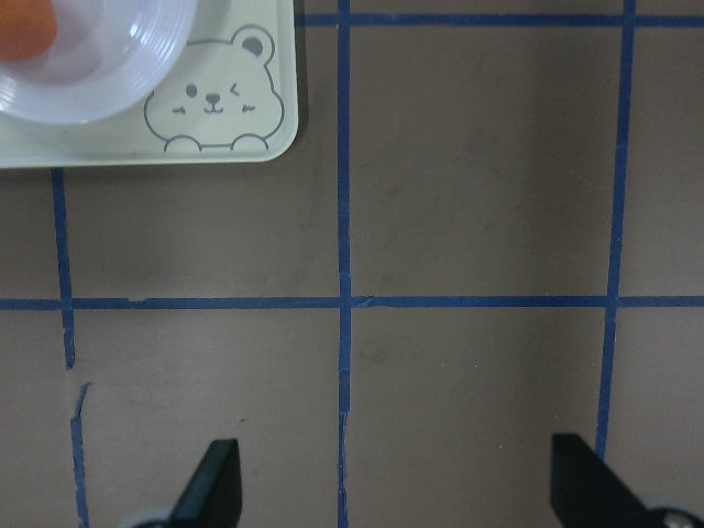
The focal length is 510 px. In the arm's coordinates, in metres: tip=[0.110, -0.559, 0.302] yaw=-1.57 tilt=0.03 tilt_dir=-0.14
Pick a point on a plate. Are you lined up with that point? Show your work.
Plate: at (116, 48)
Going straight down, the gripper lands at: (367, 308)
Gap right in the image ≈ -0.204 m
Gap up in the image ≈ 0.223 m
Image right, in the arm's axes = (cos(yaw), sin(yaw)) = (cos(-1.57), sin(-1.57)) = (0.001, -1.000)
Image up, in the arm's axes = (-sin(yaw), cos(yaw)) = (1.000, 0.001)
Move = gap right * image right + gap up * image up = -0.204 * (0.001, -1.000) + 0.223 * (1.000, 0.001) = (0.223, 0.204) m
Goal = tip + move = (0.110, -0.559) + (0.223, 0.204) = (0.333, -0.355) m
Distance to move = sqrt(0.223^2 + 0.204^2) = 0.302 m
Lined up (within 0.02 m)? 0.302 >= 0.02, so no
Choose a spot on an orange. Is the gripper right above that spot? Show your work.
Orange: at (28, 21)
Going straight down, the gripper lands at: (367, 308)
Gap right in the image ≈ -0.257 m
Gap up in the image ≈ 0.234 m
Image right, in the arm's axes = (cos(yaw), sin(yaw)) = (cos(-1.57), sin(-1.57)) = (0.001, -1.000)
Image up, in the arm's axes = (-sin(yaw), cos(yaw)) = (1.000, 0.001)
Move = gap right * image right + gap up * image up = -0.257 * (0.001, -1.000) + 0.234 * (1.000, 0.001) = (0.234, 0.257) m
Goal = tip + move = (0.110, -0.559) + (0.234, 0.257) = (0.344, -0.302) m
Distance to move = sqrt(0.234^2 + 0.257^2) = 0.348 m
Lined up (within 0.02 m)? 0.348 >= 0.02, so no
